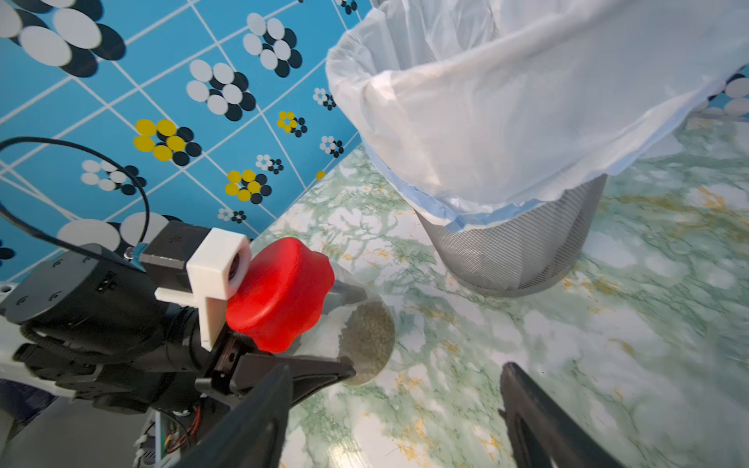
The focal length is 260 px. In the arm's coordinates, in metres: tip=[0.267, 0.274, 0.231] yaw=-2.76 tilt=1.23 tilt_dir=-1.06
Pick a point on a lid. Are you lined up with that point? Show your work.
Lid: pixel (274, 307)
Going straight down, the gripper lands at: (470, 447)
Gap right in the image: about -0.083 m
Gap up in the image: about 0.047 m
Image right, in the arm's axes = (cos(yaw), sin(yaw)) = (cos(-2.76), sin(-2.76)) = (-0.928, -0.372)
Image up, in the arm's axes = (-sin(yaw), cos(yaw)) = (0.372, -0.928)
Move = gap right * image right + gap up * image up = -0.083 * (-0.928, -0.372) + 0.047 * (0.372, -0.928) = (0.095, -0.013) m
New position = tip + move = (0.267, 0.274) + (0.095, -0.013) = (0.362, 0.261) m
Length of the move = sqrt(0.095^2 + (-0.013)^2) = 0.096 m
Lined up (within 0.02 m)? 0.096 >= 0.02, so no
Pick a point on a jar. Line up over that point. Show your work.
Jar: pixel (300, 306)
Going straight down, the gripper lands at: (470, 447)
Gap right in the image: about -0.075 m
Gap up in the image: about 0.054 m
Image right, in the arm's axes = (cos(yaw), sin(yaw)) = (cos(-2.76), sin(-2.76)) = (-0.928, -0.372)
Image up, in the arm's axes = (-sin(yaw), cos(yaw)) = (0.372, -0.928)
Move = gap right * image right + gap up * image up = -0.075 * (-0.928, -0.372) + 0.054 * (0.372, -0.928) = (0.090, -0.022) m
New position = tip + move = (0.267, 0.274) + (0.090, -0.022) = (0.357, 0.252) m
Length of the move = sqrt(0.090^2 + (-0.022)^2) = 0.093 m
Lined up to begin with (within 0.02 m)? 0.093 >= 0.02, so no
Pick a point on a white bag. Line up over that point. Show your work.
White bag: pixel (500, 100)
Going straight down, the gripper lands at: (470, 447)
Gap right in the image: about 0.065 m
Gap up in the image: about 0.101 m
Image right, in the arm's axes = (cos(yaw), sin(yaw)) = (cos(-2.76), sin(-2.76)) = (-0.928, -0.372)
Image up, in the arm's axes = (-sin(yaw), cos(yaw)) = (0.372, -0.928)
Move = gap right * image right + gap up * image up = 0.065 * (-0.928, -0.372) + 0.101 * (0.372, -0.928) = (-0.023, -0.118) m
New position = tip + move = (0.267, 0.274) + (-0.023, -0.118) = (0.244, 0.156) m
Length of the move = sqrt((-0.023)^2 + (-0.118)^2) = 0.120 m
Lined up to begin with (within 0.02 m)? 0.120 >= 0.02, so no
